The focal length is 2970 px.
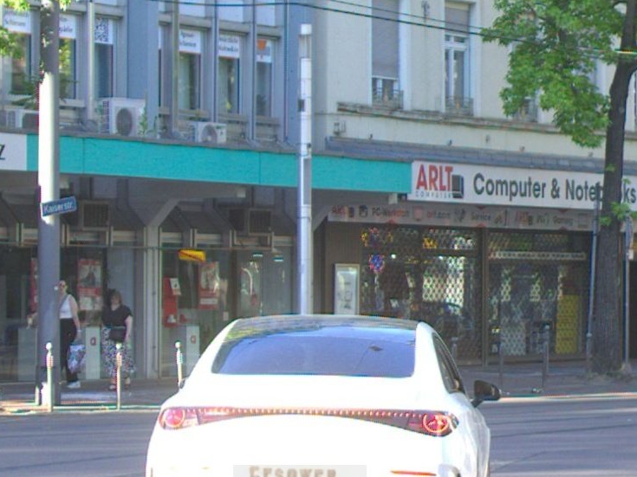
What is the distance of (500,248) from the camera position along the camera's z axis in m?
59.8

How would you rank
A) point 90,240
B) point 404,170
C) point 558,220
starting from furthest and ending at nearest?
point 558,220
point 404,170
point 90,240

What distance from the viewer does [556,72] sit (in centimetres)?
5415

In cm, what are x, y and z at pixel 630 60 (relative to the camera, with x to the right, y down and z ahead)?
(576, -327, 5480)

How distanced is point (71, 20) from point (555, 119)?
68.7 feet

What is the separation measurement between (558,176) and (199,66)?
8.91 meters

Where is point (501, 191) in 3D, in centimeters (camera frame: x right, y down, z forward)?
(345, -89, 5617)

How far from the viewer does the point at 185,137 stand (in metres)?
51.3

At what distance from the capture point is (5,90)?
47.6m

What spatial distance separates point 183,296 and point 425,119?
27.4 feet

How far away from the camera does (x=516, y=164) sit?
57956 millimetres

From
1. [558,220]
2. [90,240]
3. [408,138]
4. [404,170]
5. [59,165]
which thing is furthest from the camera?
[558,220]

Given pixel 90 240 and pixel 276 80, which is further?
pixel 276 80

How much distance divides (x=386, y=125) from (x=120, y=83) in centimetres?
751

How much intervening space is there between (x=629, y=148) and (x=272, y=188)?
619 inches

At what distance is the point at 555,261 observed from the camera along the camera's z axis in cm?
6214

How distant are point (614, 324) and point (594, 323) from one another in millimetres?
541

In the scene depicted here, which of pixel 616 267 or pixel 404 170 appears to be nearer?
pixel 404 170

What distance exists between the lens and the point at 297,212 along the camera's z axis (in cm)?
5388

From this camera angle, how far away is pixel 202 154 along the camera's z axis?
4795 cm

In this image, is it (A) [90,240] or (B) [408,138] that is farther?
(B) [408,138]

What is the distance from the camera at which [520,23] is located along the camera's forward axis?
60.4 m

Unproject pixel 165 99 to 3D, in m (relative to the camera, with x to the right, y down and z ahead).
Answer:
(-2.63, -2.37, 51.20)
